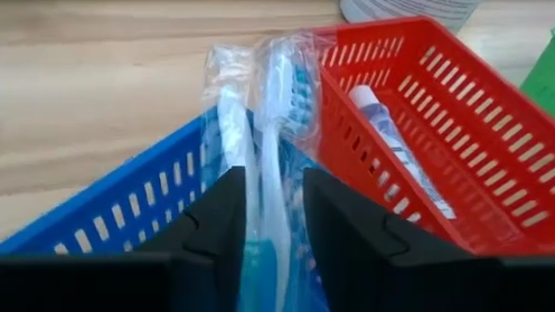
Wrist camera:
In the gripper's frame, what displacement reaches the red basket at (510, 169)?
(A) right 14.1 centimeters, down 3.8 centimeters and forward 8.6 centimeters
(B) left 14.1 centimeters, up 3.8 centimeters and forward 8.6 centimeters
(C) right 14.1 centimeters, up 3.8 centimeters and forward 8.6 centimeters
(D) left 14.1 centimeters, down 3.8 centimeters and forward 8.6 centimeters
A
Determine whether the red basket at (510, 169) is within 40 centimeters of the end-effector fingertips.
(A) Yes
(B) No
A
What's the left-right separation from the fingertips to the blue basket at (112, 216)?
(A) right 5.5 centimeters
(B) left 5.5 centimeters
B
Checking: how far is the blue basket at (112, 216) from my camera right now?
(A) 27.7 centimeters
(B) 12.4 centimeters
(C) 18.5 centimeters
B
